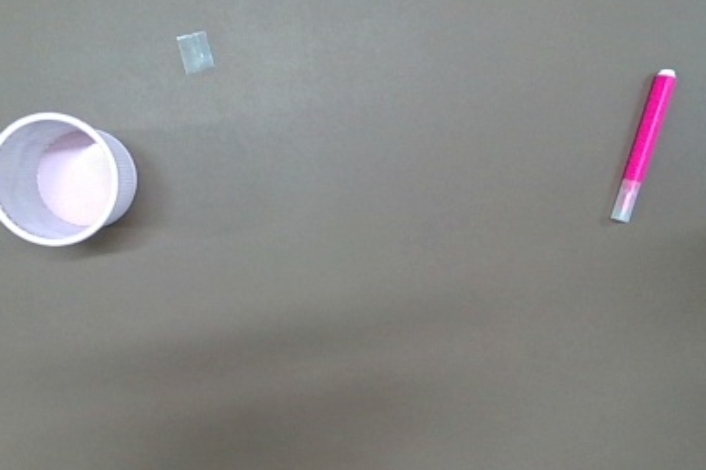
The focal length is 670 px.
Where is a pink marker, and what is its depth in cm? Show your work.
Location: (661, 91)
Opposite edges: (618, 221), (669, 70)
Apparent size = √((669 - 618)² + (221 - 70)²) = 159 px
Real size ≈ 13.1 cm
Distance = focal length × real size / apparent size = 670 × 13.1 / 159 = 55.2 cm
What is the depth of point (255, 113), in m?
0.547
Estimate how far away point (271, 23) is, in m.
0.538
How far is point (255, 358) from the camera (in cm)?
57.6
